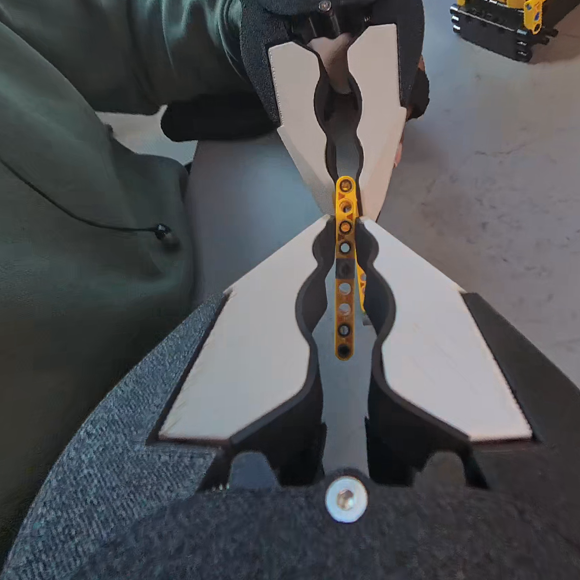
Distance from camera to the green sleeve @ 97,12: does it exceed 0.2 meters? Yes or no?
Yes.
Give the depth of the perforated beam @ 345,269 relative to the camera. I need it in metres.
0.140 meters from the camera.
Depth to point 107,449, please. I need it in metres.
Around 0.070 meters.
